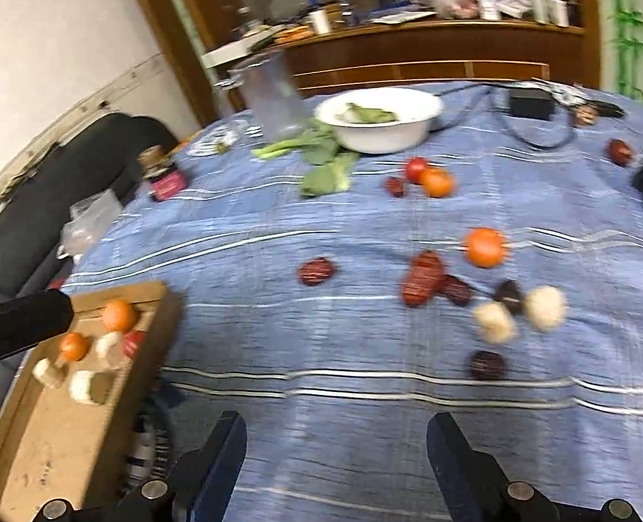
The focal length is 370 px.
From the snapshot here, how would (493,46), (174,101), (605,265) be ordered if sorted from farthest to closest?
(174,101) > (493,46) > (605,265)

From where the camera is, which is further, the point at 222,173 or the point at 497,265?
the point at 222,173

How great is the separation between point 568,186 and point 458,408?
26.7 cm

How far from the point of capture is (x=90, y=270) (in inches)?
17.96

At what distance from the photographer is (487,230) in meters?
0.27

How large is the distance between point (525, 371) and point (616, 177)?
0.28 meters

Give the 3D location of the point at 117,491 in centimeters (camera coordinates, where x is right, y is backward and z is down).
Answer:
(-16.6, -21.0, 17.2)

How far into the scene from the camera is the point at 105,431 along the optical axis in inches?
8.48

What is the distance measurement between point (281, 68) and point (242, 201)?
7.92 inches

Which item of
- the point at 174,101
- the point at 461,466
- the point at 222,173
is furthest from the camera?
the point at 174,101

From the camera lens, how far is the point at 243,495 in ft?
0.63

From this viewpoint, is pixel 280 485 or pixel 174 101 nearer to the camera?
pixel 280 485

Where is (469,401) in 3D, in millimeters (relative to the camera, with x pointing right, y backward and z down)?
(91, -197, 84)

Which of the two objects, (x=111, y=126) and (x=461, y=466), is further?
(x=111, y=126)

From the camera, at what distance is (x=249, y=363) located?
0.27 metres

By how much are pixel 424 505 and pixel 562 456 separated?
0.09 meters

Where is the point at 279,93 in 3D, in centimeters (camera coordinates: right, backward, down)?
(-6.0, -47.8, -24.2)

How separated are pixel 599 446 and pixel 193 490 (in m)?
0.21

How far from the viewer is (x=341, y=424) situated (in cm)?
21.2

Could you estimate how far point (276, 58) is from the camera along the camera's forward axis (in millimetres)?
447

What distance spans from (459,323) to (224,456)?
199mm

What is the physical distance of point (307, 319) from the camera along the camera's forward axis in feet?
0.93

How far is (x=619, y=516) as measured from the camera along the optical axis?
45mm
